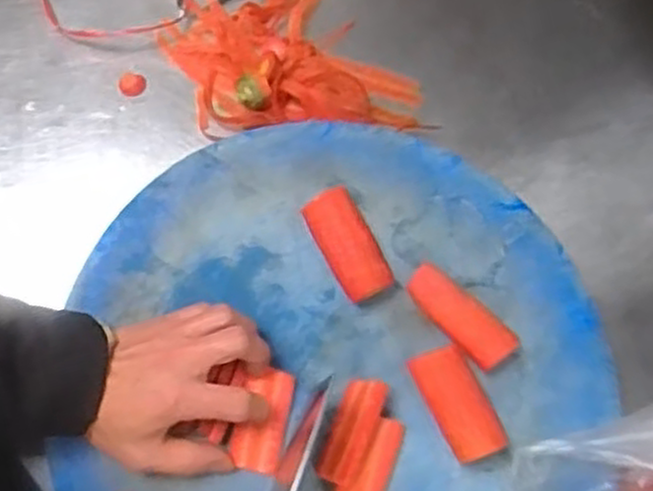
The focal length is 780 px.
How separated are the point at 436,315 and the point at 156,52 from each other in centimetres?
34.4

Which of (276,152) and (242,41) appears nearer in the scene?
(276,152)

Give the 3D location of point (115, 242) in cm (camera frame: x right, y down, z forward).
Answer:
(-15.7, -0.2, 57.7)

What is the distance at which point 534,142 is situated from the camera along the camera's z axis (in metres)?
0.72

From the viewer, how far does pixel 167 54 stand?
2.279ft

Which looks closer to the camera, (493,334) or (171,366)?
(171,366)

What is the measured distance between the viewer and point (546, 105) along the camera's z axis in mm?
734

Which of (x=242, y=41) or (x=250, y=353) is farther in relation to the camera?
(x=242, y=41)

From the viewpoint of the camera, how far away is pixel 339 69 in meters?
0.69

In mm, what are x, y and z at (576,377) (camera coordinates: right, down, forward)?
(184, 96, 603)

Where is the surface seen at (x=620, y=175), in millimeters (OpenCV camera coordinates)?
(263, -64, 720)

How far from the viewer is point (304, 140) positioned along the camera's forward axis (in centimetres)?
62.4

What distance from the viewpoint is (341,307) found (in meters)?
0.59

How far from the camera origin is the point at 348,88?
690 millimetres

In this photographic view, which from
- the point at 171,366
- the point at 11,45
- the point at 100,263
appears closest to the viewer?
the point at 171,366

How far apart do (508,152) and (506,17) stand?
0.486 ft

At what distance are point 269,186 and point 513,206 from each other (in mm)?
192

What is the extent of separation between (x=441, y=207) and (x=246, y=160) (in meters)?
0.16

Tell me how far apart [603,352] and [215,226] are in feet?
1.01

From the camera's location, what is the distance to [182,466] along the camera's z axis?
1.726ft

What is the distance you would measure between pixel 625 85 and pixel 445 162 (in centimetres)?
24.9

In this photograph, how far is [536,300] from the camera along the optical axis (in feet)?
2.02

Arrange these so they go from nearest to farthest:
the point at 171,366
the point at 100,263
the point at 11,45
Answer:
the point at 171,366
the point at 100,263
the point at 11,45
